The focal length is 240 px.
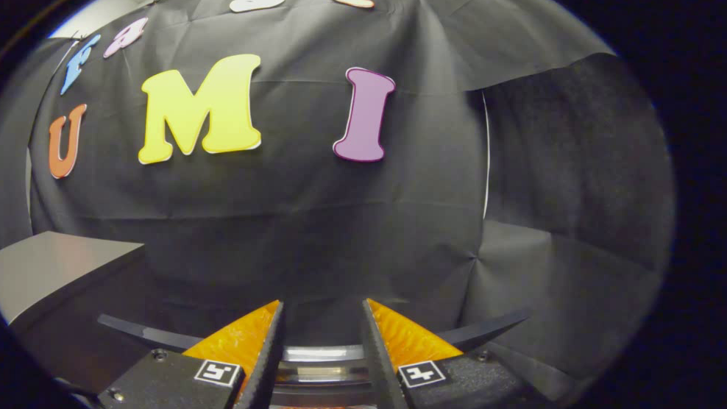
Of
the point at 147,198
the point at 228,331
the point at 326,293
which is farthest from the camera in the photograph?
the point at 326,293

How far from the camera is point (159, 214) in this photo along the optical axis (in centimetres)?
47.4

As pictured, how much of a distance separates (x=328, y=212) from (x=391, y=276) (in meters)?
0.306

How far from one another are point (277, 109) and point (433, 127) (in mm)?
417

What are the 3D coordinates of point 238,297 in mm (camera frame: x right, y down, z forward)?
(-368, 323, 587)

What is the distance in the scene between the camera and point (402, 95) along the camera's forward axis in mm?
606

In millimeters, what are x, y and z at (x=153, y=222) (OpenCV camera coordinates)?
(-586, 53, 470)

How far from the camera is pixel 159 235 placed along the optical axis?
1.582 feet

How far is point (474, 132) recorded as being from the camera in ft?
1.854

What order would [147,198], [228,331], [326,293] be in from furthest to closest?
[326,293], [147,198], [228,331]

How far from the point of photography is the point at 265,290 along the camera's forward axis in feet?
2.003

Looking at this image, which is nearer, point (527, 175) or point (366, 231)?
point (527, 175)

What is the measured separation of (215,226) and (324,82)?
526 mm

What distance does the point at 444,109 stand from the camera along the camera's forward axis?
0.590 m

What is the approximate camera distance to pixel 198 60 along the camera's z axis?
0.406 meters

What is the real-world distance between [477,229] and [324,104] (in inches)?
21.46

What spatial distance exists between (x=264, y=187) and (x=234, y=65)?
397 millimetres

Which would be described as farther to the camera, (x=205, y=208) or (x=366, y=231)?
(x=366, y=231)

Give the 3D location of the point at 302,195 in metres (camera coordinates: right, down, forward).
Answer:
(-0.155, -0.028, 0.598)

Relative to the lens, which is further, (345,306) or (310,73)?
(345,306)

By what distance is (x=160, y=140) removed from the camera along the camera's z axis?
16.76 inches

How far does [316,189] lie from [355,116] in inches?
9.64

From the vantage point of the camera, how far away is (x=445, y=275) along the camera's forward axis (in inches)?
24.69
